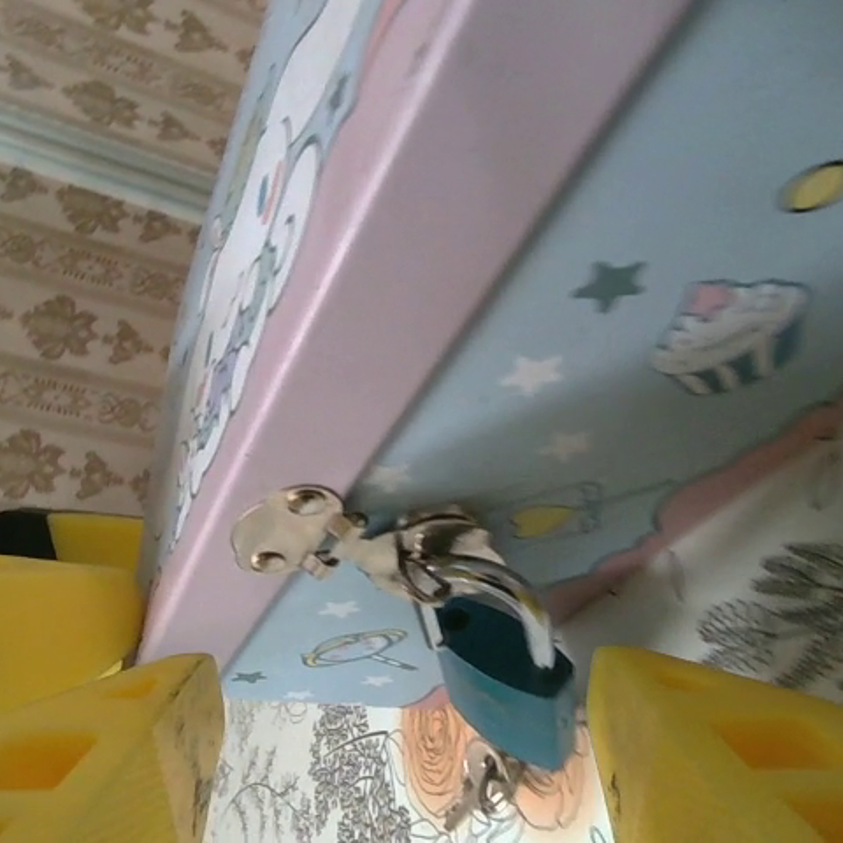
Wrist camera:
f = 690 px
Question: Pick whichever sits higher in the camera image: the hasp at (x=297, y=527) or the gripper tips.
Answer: The hasp at (x=297, y=527) is higher in the camera image.

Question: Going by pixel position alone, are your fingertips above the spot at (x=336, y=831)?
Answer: Yes.

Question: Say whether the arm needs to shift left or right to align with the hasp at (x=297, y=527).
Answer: Easy: left.

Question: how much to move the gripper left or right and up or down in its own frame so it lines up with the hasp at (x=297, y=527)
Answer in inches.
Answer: Move 0.6in to the left and 0.8in up.

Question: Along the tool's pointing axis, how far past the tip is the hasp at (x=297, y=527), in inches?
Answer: About 0.3in.

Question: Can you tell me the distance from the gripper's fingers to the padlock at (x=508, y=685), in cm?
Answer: Distance is 2.2cm.

